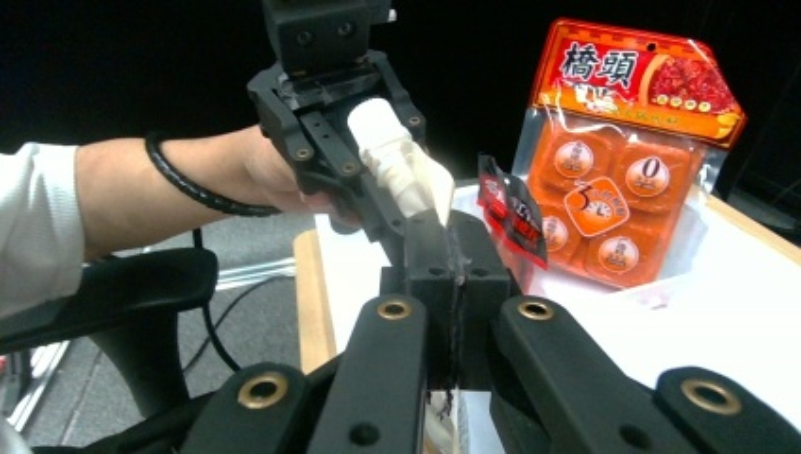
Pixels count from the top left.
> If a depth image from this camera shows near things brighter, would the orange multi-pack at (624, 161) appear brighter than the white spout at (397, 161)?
no
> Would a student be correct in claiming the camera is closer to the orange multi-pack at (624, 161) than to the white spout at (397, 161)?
no
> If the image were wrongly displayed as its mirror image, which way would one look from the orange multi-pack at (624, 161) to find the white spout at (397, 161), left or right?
right
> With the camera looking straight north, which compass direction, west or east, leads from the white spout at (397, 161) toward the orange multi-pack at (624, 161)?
east
